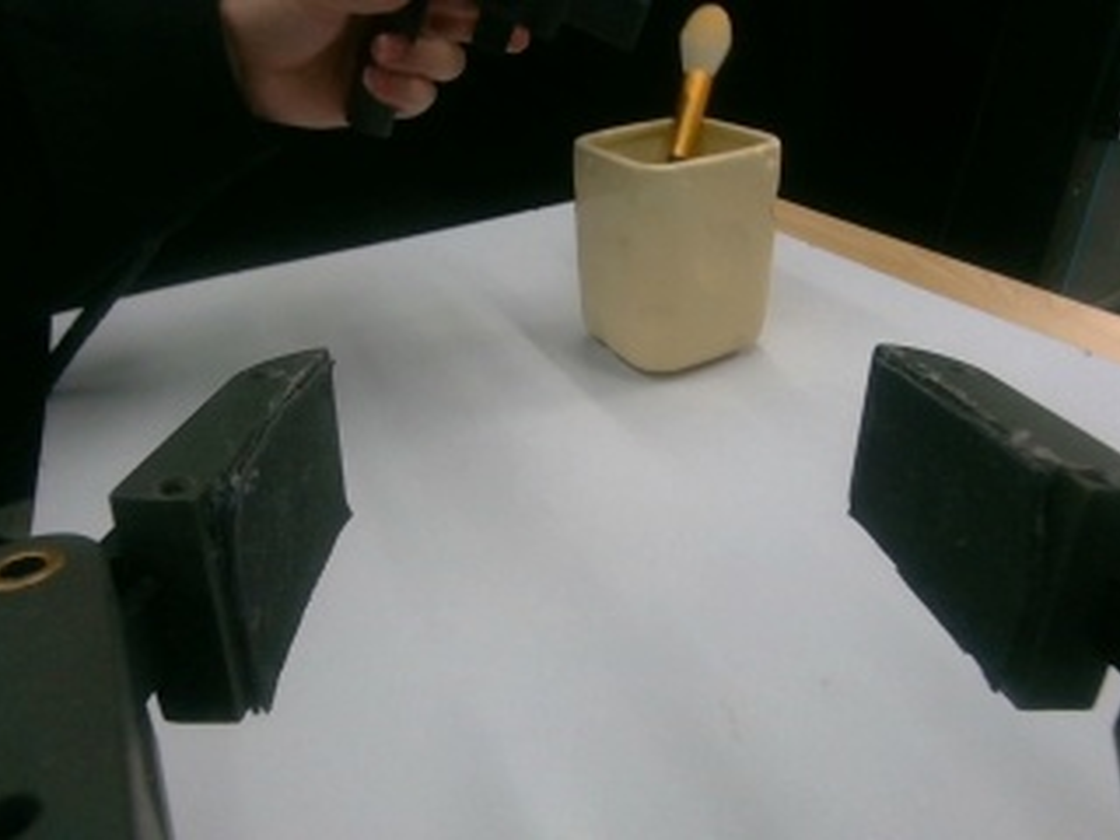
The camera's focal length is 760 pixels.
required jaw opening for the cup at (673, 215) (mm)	97
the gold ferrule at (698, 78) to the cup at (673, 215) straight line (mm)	91
